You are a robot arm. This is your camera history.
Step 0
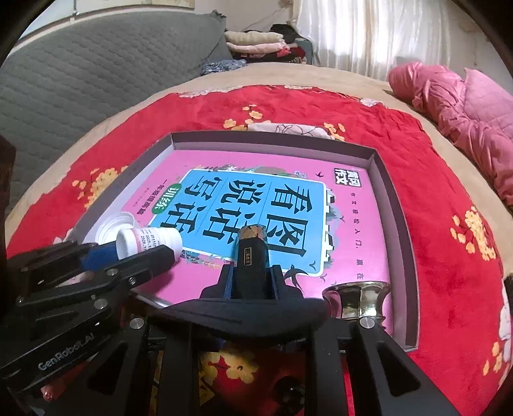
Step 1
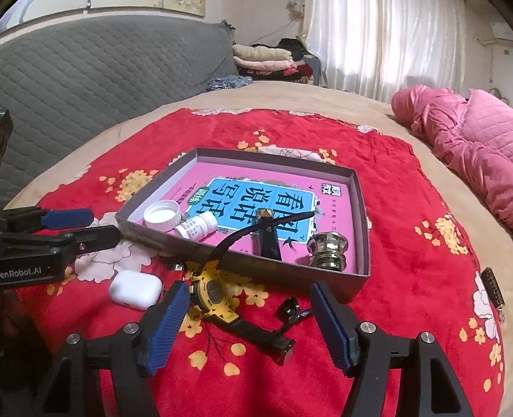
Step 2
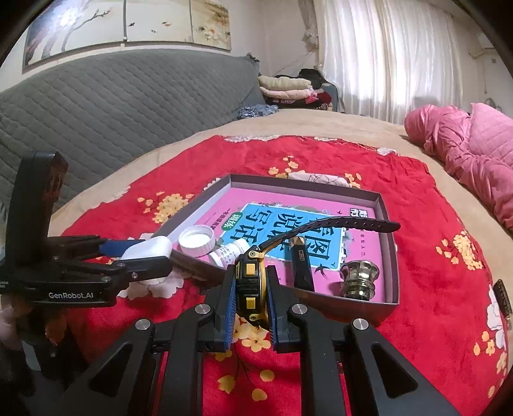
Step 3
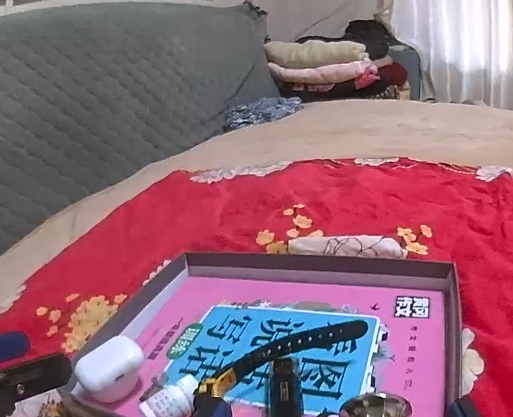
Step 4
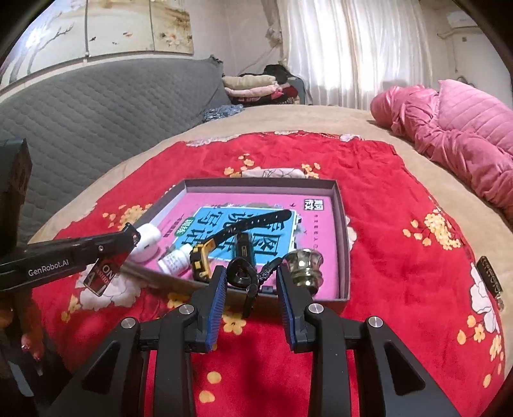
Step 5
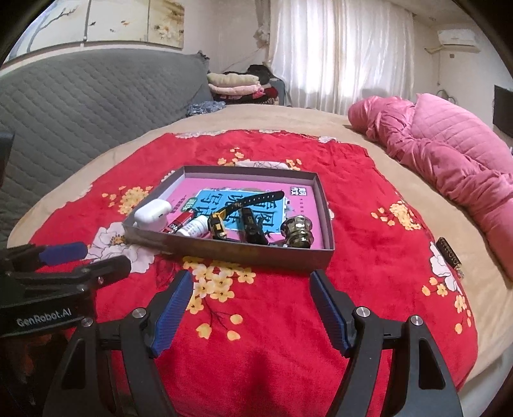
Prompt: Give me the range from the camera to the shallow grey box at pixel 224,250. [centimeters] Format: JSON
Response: {"answer_cm": 23.9}

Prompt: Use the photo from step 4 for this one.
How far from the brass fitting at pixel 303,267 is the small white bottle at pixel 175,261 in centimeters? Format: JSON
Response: {"answer_cm": 14.2}

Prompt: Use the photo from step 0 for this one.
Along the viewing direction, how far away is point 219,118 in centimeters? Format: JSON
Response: {"answer_cm": 33.1}

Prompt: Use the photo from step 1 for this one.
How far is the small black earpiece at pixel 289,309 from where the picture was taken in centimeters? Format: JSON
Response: {"answer_cm": 17.8}

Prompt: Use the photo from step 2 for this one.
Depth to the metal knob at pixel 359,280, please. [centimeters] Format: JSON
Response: {"answer_cm": 16.0}

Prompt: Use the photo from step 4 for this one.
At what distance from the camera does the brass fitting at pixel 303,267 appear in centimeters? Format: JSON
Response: {"answer_cm": 16.8}

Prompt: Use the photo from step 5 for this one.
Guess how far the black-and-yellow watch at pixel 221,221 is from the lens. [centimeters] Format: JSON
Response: {"answer_cm": 24.5}

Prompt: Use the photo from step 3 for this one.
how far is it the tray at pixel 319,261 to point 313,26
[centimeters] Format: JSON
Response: {"answer_cm": 265.3}

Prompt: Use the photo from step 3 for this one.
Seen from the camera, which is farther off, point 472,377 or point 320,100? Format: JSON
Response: {"answer": "point 320,100"}

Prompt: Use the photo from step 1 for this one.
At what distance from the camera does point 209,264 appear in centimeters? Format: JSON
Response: {"answer_cm": 19.0}

